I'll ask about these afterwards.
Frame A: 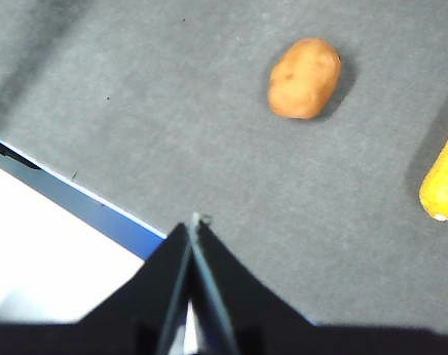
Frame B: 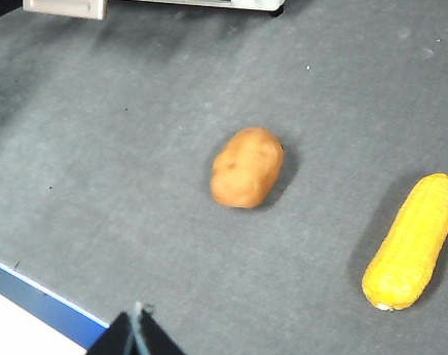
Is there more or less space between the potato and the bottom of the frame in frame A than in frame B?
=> More
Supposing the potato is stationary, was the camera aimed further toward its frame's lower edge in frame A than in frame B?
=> Yes
